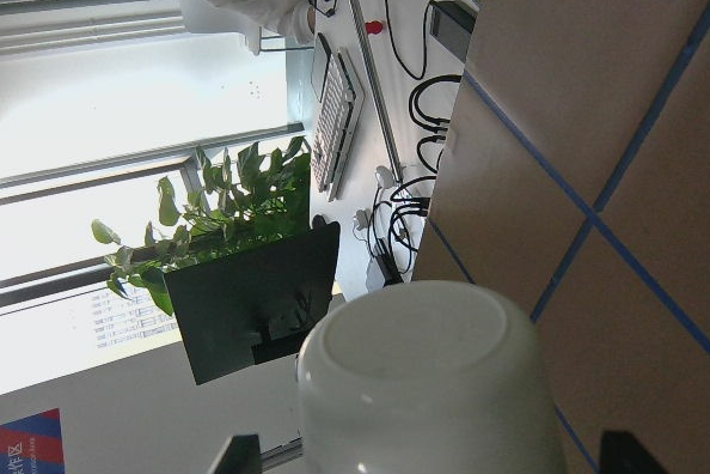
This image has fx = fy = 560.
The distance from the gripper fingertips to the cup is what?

2.2 centimetres

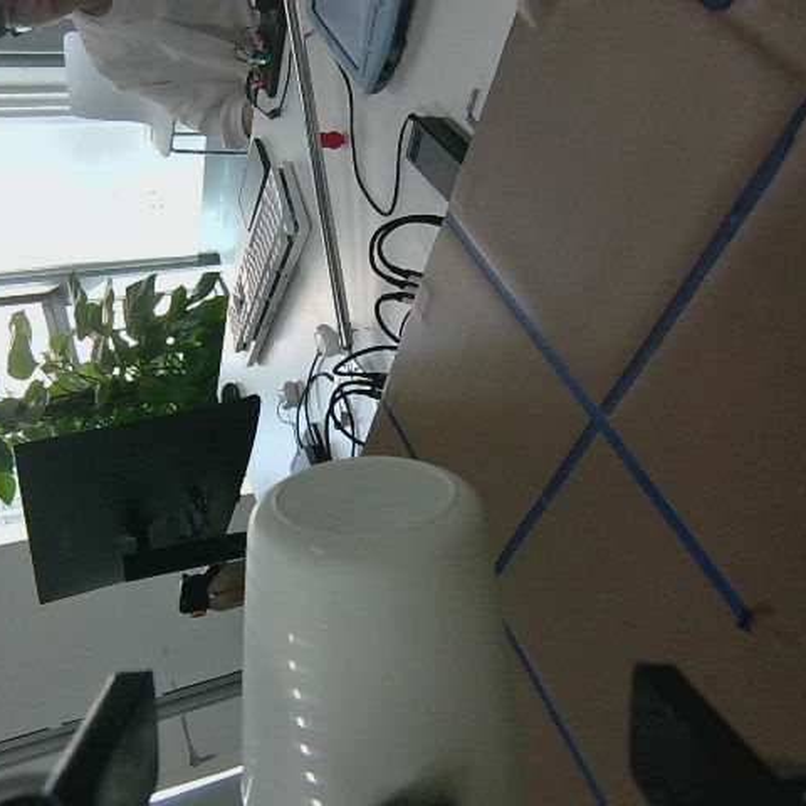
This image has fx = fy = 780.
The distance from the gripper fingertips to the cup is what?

3.4 centimetres

